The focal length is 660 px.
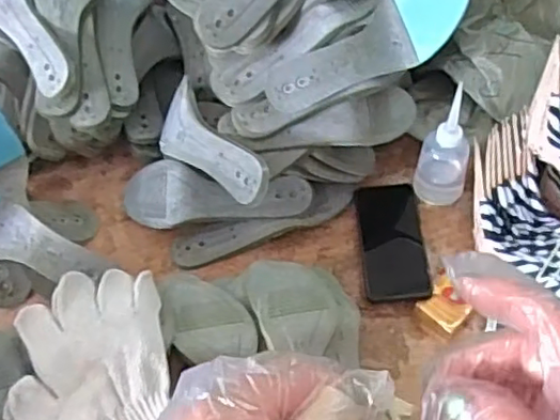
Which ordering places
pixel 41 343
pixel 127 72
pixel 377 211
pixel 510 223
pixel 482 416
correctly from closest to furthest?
pixel 482 416 → pixel 41 343 → pixel 510 223 → pixel 127 72 → pixel 377 211

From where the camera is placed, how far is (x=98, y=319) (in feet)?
2.068

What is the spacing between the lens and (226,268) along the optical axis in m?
0.809

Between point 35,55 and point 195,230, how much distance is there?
275 millimetres

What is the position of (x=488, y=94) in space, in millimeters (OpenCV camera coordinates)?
(261, -144, 803)

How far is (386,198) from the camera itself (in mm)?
1002

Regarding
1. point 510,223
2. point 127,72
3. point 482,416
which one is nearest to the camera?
point 482,416

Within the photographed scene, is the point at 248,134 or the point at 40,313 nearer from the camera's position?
the point at 40,313

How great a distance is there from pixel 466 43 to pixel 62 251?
1.778 feet

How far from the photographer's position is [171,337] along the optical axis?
640 mm

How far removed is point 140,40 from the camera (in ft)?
2.903

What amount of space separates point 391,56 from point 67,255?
0.430 metres

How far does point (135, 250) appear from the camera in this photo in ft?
2.738

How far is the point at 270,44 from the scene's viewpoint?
29.15 inches

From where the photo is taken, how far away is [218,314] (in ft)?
2.190

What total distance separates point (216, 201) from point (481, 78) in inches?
14.32

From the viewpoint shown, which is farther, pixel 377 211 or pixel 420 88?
pixel 377 211

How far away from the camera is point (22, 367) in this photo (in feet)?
2.124

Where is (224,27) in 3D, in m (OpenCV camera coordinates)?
(-0.058, -0.195, 0.712)

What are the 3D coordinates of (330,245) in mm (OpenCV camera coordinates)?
(64, 44, 819)

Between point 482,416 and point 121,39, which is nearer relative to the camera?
point 482,416

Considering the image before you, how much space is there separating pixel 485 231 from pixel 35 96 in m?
0.547

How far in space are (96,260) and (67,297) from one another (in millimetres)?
148
